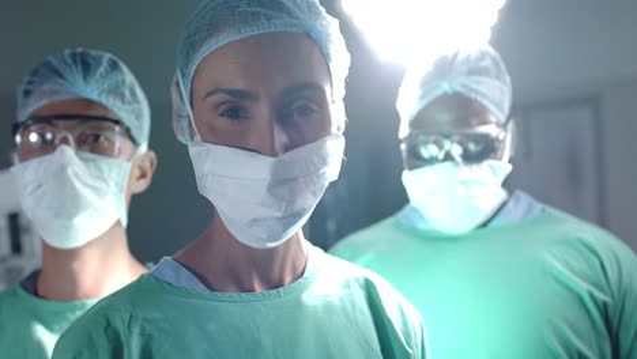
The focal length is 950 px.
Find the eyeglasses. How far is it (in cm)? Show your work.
Position in the image: (75, 135)
Endpoints: (14, 133), (134, 139)
Size in the image = √((134 - 14)² + (139 - 133)²) = 120 px
Physical size ≈ 15.7 cm
Distance from the camera = focal length · physical size / size in the image = 950 · 15.7 / 120 = 124.3 cm
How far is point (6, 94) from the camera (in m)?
1.568
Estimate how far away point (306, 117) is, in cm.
99.5
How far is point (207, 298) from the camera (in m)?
0.978
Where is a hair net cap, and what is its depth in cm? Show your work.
Position in the image: (87, 86)
Endpoints: (26, 75), (147, 101)
Size in the image = √((147 - 26)² + (101 - 75)²) = 124 px
Physical size ≈ 16.6 cm
Distance from the camera = focal length · physical size / size in the image = 950 · 16.6 / 124 = 127.2 cm
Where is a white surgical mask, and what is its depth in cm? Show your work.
Position in the image: (266, 186)
Endpoints: (202, 193), (338, 176)
Size in the image = √((338 - 202)² + (193 - 176)²) = 137 px
Physical size ≈ 14.1 cm
Distance from the camera = focal length · physical size / size in the image = 950 · 14.1 / 137 = 97.8 cm
